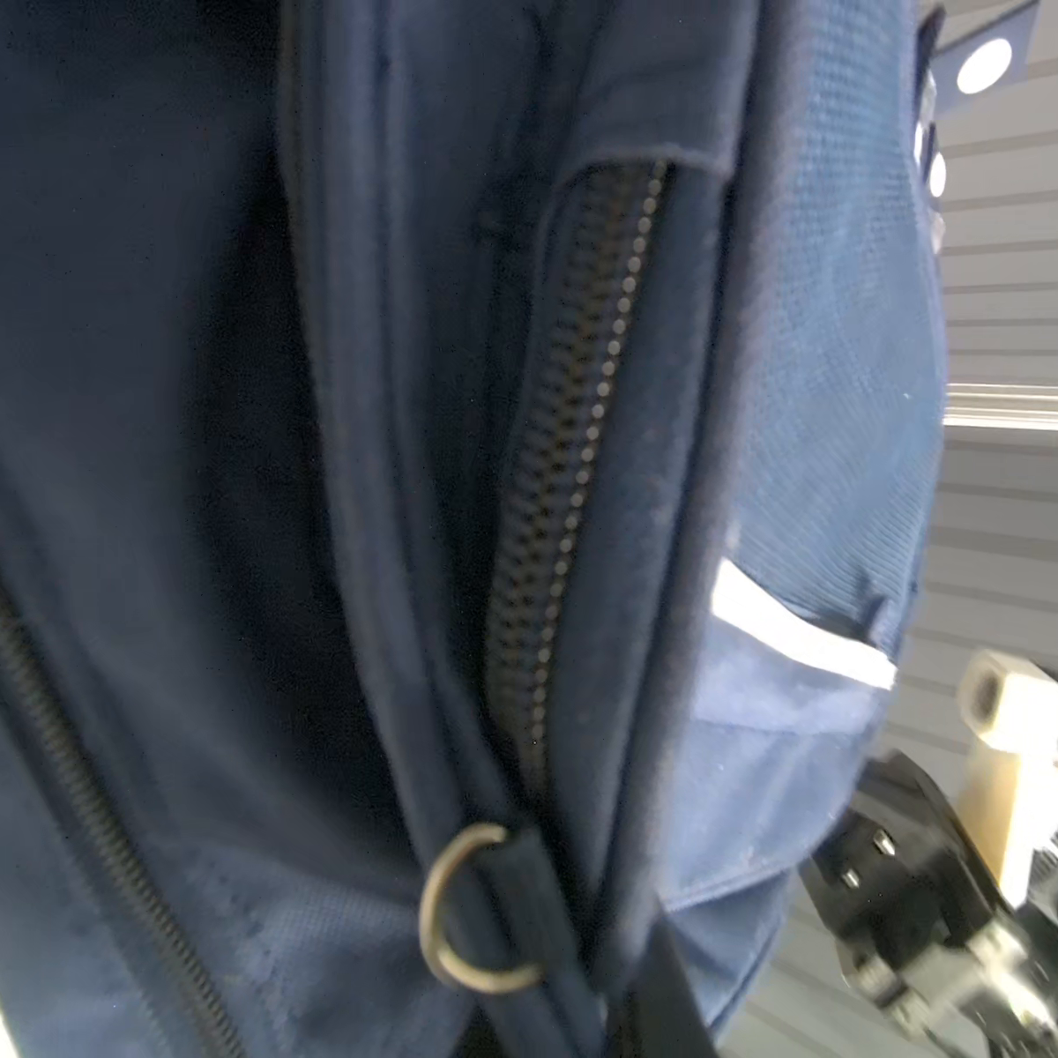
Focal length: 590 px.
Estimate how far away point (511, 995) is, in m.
0.064
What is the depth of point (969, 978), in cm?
22.7
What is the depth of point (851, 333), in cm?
10.4
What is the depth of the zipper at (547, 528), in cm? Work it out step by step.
True size ~ 6.3 cm
Endpoints: (507, 740), (618, 165)
Apparent size = sqrt((618 - 507)**2 + (740 - 165)**2) = 586 px
Distance from the camera = focal length * true size / apparent size = 590 * 6.3 / 586 = 6.3 cm
